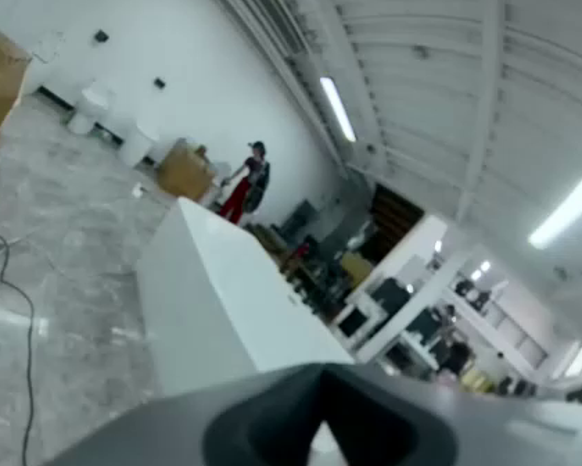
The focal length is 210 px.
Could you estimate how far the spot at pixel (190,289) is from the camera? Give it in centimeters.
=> The estimated depth of the spot at pixel (190,289) from the camera is 81.5 cm.
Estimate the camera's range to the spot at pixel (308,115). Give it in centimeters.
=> Looking through the camera, the spot at pixel (308,115) is about 384.2 cm away.
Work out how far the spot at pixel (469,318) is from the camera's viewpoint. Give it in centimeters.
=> From the viewpoint of this photo, the spot at pixel (469,318) is 301.7 cm away.
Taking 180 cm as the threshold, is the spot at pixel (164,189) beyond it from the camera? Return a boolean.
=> true
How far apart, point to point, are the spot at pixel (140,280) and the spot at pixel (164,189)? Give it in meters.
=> The spot at pixel (140,280) and the spot at pixel (164,189) are 2.011 m apart.
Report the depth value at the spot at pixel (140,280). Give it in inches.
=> Looking through the camera, the spot at pixel (140,280) is about 44.8 in away.
